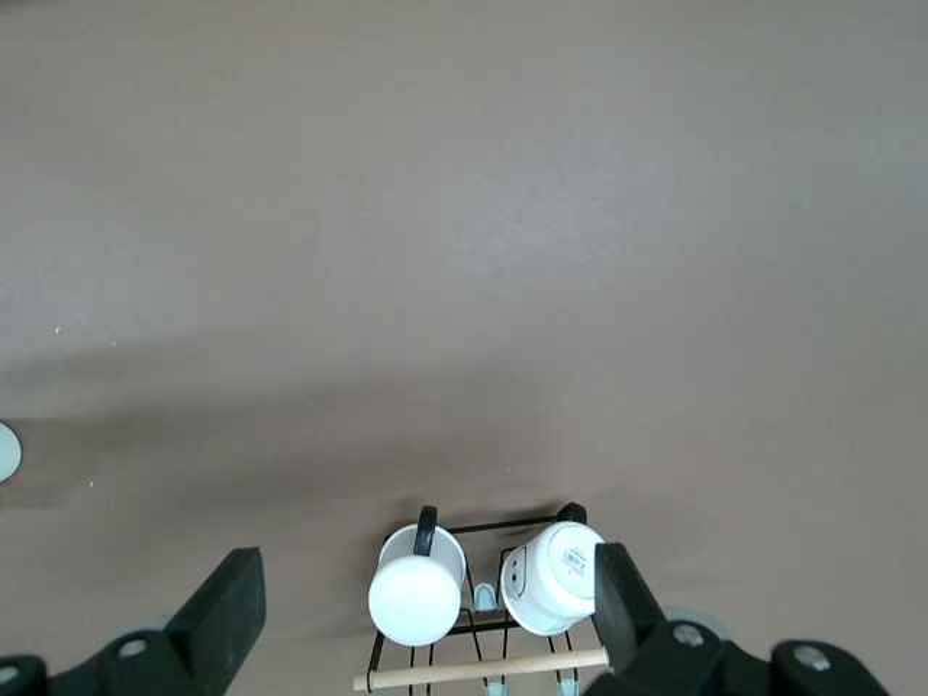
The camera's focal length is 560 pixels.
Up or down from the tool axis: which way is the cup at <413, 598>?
down

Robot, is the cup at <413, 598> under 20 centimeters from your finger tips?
no

